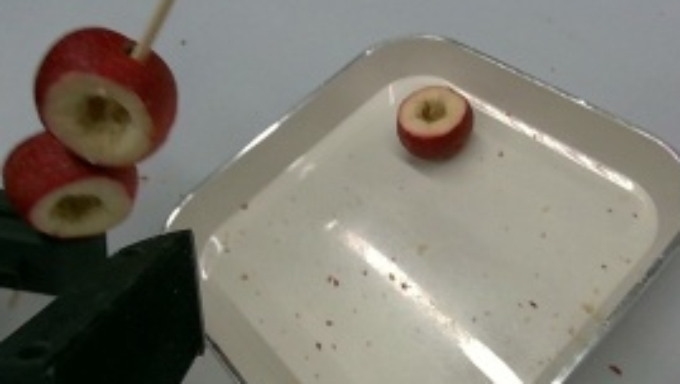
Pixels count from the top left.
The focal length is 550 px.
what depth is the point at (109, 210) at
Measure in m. 0.151 metres
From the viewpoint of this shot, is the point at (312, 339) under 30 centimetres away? yes
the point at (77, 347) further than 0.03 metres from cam yes
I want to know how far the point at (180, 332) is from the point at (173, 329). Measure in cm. 0.2 centimetres
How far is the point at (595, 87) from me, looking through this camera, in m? 0.218 metres
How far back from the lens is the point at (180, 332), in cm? 8.6 centimetres
